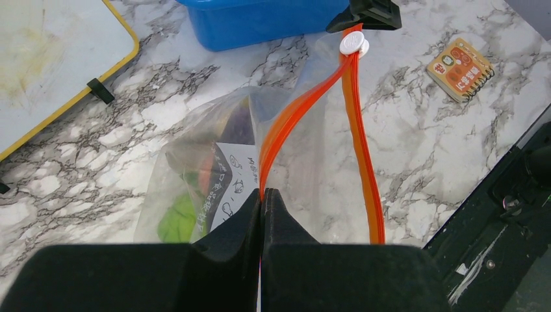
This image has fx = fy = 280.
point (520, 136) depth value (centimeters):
46.0
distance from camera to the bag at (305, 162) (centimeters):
38.3
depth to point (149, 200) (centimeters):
33.5
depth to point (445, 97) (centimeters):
45.5
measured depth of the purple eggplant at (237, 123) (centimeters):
31.6
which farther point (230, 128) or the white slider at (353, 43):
point (230, 128)
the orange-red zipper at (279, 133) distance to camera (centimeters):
13.8
